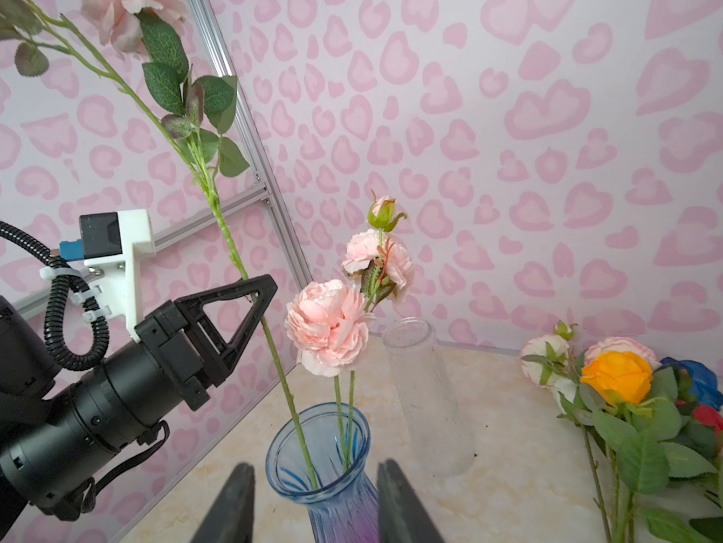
Which of the vase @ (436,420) or the pale pink flower @ (328,330) could the wrist camera touch with a longer straight move?
the vase
Which is safer from a crop that removes the bottom part of the photo, the vase or the pale pink flower @ (328,330)?
the pale pink flower
